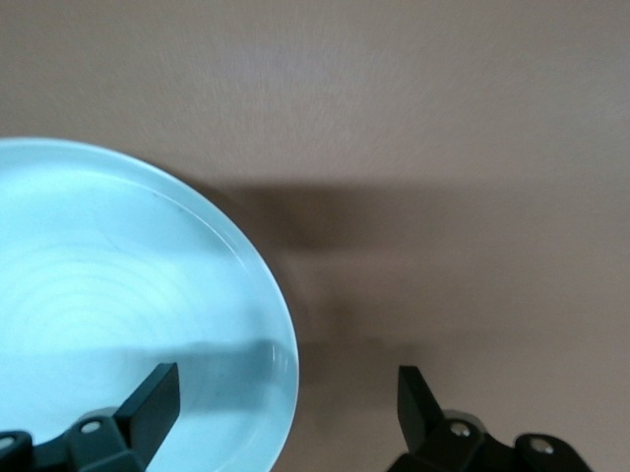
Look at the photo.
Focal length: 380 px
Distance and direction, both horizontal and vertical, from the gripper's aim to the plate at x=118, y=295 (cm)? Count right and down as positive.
-7.3, -3.5

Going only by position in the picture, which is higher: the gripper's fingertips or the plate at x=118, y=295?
the plate at x=118, y=295

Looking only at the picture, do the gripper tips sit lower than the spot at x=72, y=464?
no

